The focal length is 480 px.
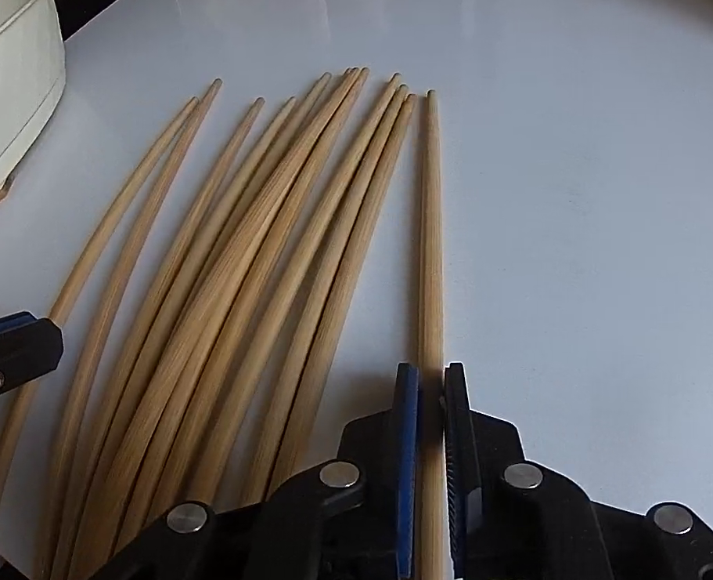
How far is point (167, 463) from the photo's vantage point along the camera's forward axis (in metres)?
0.121

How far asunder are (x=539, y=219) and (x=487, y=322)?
4.7cm

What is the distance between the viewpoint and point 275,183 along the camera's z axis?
177 millimetres

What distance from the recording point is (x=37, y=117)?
0.224 metres

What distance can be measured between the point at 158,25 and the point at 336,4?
0.147 metres

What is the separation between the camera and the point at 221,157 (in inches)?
7.70

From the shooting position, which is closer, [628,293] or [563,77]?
[628,293]

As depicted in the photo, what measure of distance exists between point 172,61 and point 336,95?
5.48 inches

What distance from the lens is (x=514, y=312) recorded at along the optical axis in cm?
14.1

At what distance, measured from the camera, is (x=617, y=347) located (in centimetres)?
12.9

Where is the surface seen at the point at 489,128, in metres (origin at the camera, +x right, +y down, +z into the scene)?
(0.055, -0.069, 0.190)

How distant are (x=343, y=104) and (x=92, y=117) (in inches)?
6.31

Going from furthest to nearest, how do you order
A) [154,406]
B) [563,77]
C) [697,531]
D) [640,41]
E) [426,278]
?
1. [640,41]
2. [563,77]
3. [426,278]
4. [154,406]
5. [697,531]

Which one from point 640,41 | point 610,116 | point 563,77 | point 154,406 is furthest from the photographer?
point 640,41

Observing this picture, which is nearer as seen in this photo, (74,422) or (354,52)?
(74,422)

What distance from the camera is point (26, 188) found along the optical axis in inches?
8.51

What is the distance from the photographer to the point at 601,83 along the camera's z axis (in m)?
0.205

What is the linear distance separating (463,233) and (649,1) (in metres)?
0.293

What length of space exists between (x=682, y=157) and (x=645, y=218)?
49 millimetres

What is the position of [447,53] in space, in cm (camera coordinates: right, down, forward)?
(4.5, -12.5, 23.0)

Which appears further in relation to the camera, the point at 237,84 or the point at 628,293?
the point at 237,84

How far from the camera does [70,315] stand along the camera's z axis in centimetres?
16.2

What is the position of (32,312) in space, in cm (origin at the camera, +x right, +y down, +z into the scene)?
(-13.5, 1.0, 16.6)
